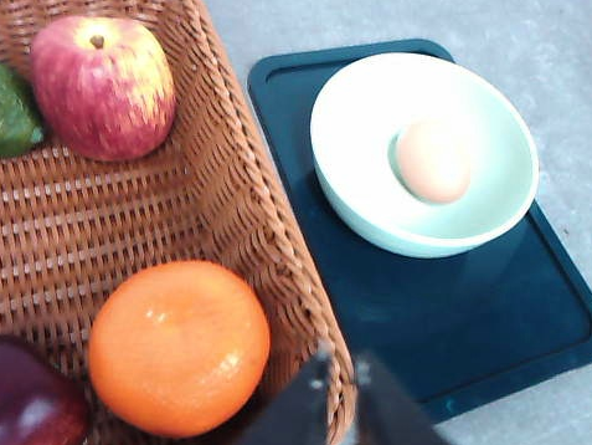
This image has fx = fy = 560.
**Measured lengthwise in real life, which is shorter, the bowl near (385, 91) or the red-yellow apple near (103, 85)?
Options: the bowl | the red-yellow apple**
the red-yellow apple

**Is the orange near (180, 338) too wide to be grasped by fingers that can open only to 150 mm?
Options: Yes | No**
No

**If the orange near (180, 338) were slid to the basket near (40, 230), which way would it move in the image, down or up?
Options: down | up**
up

